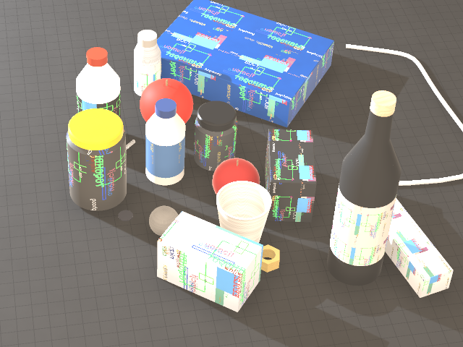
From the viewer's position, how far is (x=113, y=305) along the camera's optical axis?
1.533 m

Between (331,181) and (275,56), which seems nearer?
(331,181)

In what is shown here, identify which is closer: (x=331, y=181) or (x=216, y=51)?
(x=331, y=181)

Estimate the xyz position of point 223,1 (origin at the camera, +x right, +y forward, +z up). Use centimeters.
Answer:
(-1.4, 205.8, 30.6)

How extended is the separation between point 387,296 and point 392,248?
0.073 metres

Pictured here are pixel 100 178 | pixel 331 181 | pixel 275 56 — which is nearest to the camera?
pixel 100 178

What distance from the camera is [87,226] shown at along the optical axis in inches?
64.44

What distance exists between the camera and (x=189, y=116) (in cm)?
177.9

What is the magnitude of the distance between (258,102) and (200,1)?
0.259 m

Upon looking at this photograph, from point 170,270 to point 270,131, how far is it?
10.78 inches

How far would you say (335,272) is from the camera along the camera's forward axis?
1.581 m

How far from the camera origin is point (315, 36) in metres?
1.907

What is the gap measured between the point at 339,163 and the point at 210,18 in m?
0.358

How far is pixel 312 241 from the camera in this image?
1.637m

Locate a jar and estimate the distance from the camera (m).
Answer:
(97,159), 1.584 m

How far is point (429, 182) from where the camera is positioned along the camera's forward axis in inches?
68.21

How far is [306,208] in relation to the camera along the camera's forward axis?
1.645 m

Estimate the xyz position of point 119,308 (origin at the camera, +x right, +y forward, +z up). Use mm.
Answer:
(-149, 1530, -179)
